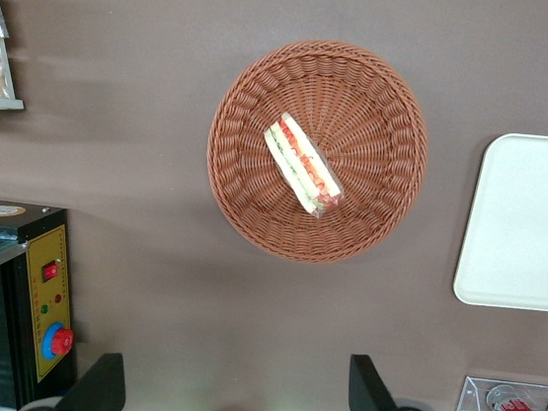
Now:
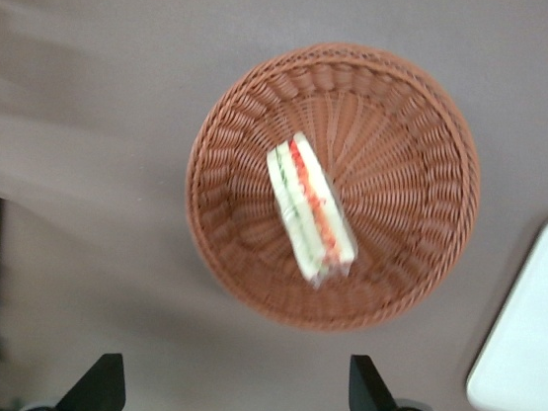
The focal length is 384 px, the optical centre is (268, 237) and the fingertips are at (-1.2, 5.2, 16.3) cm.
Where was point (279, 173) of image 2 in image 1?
[276, 145]
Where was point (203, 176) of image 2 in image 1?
[220, 158]
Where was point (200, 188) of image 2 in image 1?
[219, 168]
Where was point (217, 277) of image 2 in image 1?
[243, 234]
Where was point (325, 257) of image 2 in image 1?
[319, 196]
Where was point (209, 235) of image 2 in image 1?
[232, 204]
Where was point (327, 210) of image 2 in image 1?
[315, 163]
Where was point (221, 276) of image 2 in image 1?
[246, 233]
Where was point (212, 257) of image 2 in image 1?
[237, 220]
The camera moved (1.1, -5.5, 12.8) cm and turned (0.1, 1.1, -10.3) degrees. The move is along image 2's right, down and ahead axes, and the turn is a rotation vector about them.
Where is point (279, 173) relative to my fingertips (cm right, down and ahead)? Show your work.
Same point in image 1: (276, 145)
Lens distortion: small
With the camera's turn undone = (276, 145) rotated by (-0.1, -1.1, 10.3) degrees = (285, 148)
Disparity in y = 148 - 173 = -25 px
Pixels from centre = 148 - 237 = -89 px
Depth = (focal length · move down - pixels from centre · move ahead) / disparity = (384 · (-5.5) - (-89) · 12.8) / (-25) = (-2112 - (-1139.2)) / (-25) = -972.8 / (-25) = 38.9 cm
Right of the camera = (x - centre x) · depth / focal length = (279 - 268) · 38.9 / 384 = 1.1 cm
Down from the camera = (y - centre y) · depth / focal length = (173 - 237) · 38.9 / 384 = -6.5 cm
From the fingertips = (right, down, depth) - fingertips = (1.1, -6.5, 38.9) - (-1.2, 5.2, 16.3) = (2.3, -11.7, 22.6) cm
Is that point where the fingertips would close? no
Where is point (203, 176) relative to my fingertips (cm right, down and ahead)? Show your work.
Same point in image 1: (220, 158)
Lens distortion: small
With the camera's turn undone = (220, 158) rotated by (-0.1, -1.1, 10.3) degrees = (227, 151)
Disparity in y = 151 - 176 = -25 px
Pixels from centre = 151 - 237 = -86 px
Depth = (focal length · move down - pixels from centre · move ahead) / disparity = (384 · (-5.5) - (-86) · 12.8) / (-25) = (-2112 - (-1100.8)) / (-25) = -1011.2 / (-25) = 40.4 cm
Right of the camera = (x - centre x) · depth / focal length = (203 - 268) · 40.4 / 384 = -6.8 cm
Down from the camera = (y - centre y) · depth / focal length = (176 - 237) · 40.4 / 384 = -6.4 cm
From the fingertips = (right, down, depth) - fingertips = (-6.8, -6.4, 40.4) - (-1.2, 5.2, 16.3) = (-5.6, -11.6, 24.1) cm
Is that point where the fingertips would close? no
